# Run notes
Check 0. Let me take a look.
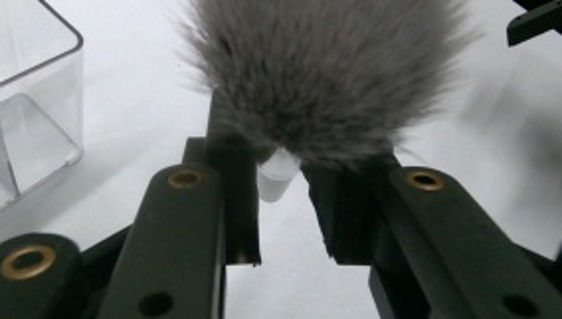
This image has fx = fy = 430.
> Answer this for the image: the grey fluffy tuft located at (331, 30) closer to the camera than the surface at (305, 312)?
yep
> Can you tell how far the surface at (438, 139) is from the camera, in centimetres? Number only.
34.7
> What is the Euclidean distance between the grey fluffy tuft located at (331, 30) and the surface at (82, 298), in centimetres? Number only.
6.1
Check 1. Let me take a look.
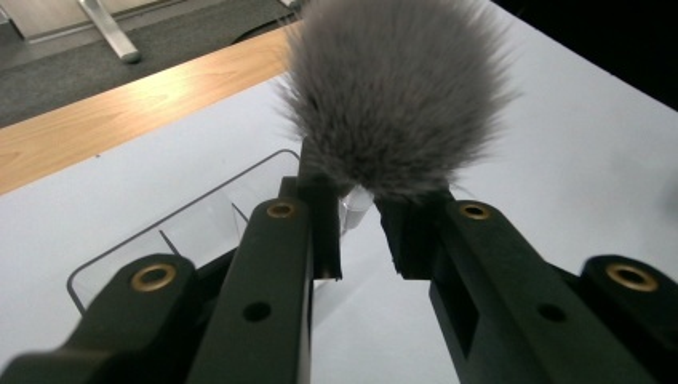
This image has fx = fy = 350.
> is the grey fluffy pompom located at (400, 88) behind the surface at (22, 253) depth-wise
nope
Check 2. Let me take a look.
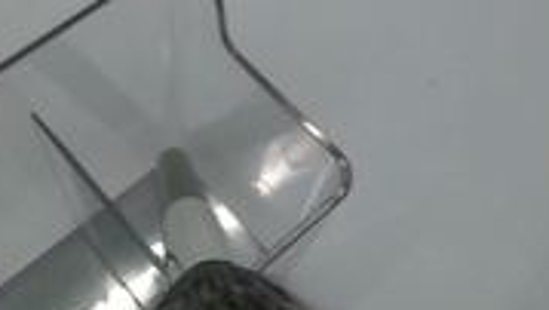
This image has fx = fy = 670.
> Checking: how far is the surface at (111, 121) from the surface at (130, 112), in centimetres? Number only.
0.6
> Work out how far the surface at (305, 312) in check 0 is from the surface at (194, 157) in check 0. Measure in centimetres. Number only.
16.7
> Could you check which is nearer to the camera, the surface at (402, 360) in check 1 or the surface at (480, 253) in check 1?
surface at (480, 253) in check 1
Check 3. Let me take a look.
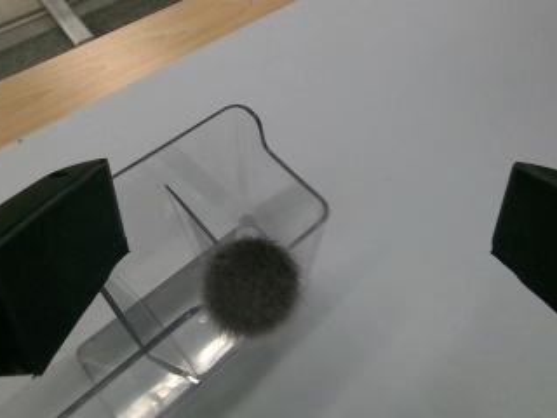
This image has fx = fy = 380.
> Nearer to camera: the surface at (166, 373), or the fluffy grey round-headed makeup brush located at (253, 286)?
fluffy grey round-headed makeup brush located at (253, 286)
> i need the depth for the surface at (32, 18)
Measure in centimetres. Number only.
138.1
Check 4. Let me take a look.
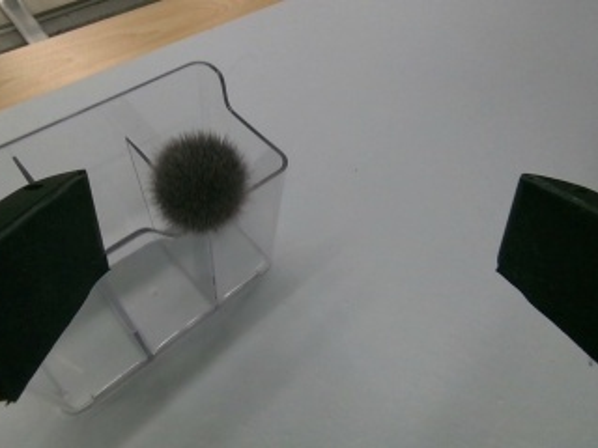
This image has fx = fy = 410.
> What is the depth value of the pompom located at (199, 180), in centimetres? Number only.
10.1
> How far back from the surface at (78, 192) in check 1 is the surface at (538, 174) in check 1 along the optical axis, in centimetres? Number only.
7.6
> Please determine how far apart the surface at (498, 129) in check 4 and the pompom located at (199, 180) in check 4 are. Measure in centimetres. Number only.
29.1
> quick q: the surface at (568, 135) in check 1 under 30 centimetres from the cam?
nope
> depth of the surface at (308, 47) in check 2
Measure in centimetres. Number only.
25.6
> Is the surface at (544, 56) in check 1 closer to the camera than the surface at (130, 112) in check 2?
nope
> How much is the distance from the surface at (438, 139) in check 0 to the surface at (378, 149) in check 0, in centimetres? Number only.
28.2
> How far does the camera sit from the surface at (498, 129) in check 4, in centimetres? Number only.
32.2
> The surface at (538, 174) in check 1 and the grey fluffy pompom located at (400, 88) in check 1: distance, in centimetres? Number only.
34.7
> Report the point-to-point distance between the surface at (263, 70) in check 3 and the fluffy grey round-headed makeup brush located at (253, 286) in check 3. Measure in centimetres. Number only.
26.2
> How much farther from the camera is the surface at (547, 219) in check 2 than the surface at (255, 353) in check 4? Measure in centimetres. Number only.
3.3
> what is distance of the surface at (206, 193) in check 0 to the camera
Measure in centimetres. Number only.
7.6
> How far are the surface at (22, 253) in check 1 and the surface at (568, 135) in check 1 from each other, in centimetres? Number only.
53.8
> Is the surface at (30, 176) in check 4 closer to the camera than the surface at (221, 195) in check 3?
yep
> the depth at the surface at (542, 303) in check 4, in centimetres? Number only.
8.4
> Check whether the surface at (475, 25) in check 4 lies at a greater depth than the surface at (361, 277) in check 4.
yep
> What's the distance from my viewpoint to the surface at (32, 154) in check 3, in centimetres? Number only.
27.3
